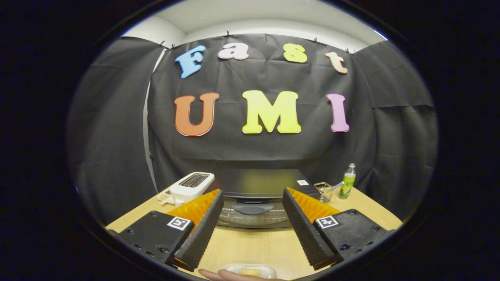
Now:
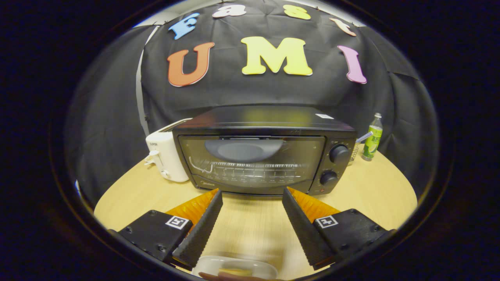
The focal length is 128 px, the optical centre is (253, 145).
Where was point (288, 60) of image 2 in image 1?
[282, 119]
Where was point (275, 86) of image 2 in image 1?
[269, 144]
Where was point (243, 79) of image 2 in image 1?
[243, 137]
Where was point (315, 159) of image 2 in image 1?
hidden
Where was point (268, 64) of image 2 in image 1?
[265, 123]
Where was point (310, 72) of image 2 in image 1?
[299, 130]
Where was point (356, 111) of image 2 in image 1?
[337, 158]
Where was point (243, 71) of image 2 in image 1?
[243, 130]
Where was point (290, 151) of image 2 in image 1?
[278, 208]
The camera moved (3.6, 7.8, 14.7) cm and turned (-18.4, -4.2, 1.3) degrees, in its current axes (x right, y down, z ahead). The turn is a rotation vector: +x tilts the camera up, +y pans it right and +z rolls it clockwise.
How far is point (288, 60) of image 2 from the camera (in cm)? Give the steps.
Same point in image 1: (282, 119)
Lens distortion: too large to triangulate
Depth by eye ≈ 47.8 cm
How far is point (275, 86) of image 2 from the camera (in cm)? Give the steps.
Same point in image 1: (269, 144)
Lens distortion: too large to triangulate
Depth by eye ≈ 52.3 cm
